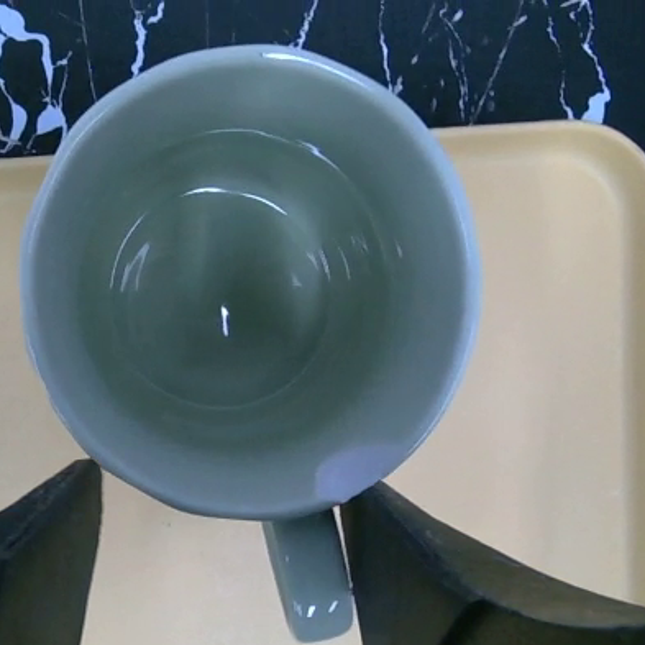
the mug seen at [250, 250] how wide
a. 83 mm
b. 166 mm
a
